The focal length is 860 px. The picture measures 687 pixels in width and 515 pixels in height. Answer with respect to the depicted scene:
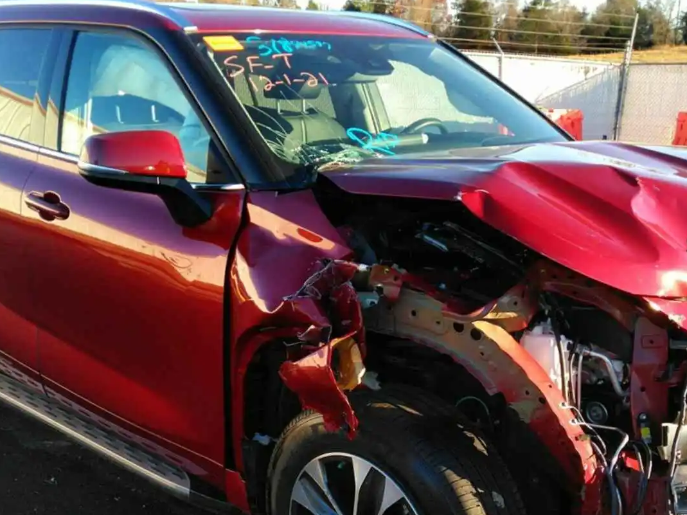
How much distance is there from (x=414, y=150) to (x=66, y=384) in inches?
67.1

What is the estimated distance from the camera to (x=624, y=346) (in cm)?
236

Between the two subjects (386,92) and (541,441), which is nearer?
(541,441)

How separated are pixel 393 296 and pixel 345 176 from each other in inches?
18.1

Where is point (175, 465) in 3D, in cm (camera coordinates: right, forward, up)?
(-61, 316, -76)

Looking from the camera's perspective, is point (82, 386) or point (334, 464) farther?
point (82, 386)

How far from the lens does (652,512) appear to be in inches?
85.9

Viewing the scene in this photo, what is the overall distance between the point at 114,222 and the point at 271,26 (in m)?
1.03

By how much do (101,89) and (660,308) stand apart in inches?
91.8

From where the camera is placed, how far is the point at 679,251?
91.5 inches

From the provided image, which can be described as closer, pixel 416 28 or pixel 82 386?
pixel 82 386

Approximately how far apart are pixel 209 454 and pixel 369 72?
167 cm

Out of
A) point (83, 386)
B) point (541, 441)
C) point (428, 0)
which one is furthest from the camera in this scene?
point (428, 0)

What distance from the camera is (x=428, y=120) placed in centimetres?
360

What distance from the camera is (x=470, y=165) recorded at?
106 inches

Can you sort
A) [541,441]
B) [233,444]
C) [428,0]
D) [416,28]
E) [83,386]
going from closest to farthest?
[541,441] → [233,444] → [83,386] → [416,28] → [428,0]

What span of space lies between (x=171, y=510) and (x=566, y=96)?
17.6m

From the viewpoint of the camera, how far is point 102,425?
11.4 ft

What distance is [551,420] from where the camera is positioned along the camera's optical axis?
2.23 m

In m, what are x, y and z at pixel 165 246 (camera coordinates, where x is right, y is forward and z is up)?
(-0.59, 2.97, 0.03)

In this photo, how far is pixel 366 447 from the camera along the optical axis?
7.99ft

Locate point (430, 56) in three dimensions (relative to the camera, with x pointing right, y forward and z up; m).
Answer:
(0.41, 4.11, 0.93)

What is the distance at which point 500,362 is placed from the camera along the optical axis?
2290mm
